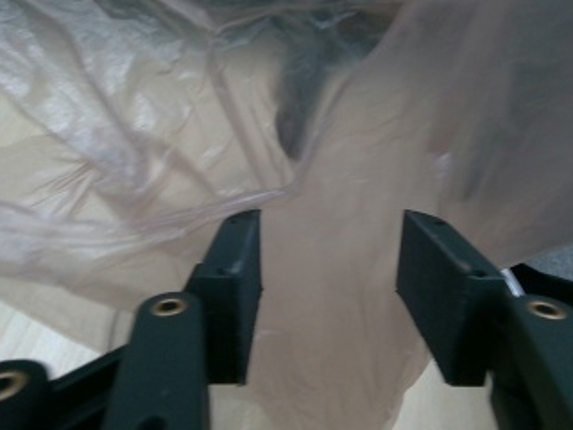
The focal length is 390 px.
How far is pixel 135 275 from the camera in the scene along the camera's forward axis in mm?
315

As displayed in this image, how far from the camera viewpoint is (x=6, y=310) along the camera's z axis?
29.6cm

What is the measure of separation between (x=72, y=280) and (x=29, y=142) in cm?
16.9

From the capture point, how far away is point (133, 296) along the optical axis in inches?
12.07

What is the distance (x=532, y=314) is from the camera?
0.06 m

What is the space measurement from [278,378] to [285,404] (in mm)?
18

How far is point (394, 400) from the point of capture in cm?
27.8

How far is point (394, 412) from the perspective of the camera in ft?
0.90

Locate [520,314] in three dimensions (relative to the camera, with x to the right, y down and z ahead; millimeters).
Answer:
(40, 17, 65)

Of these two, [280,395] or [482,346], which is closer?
[482,346]

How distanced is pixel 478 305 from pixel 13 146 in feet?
1.47

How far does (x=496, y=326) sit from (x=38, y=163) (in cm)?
41.2

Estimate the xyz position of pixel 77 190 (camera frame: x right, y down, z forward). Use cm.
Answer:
(-18.6, -2.2, 35.2)

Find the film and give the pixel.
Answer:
(339,296)

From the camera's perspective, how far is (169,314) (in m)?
0.07

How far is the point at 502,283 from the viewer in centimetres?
7.2

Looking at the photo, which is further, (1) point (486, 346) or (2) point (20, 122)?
(2) point (20, 122)
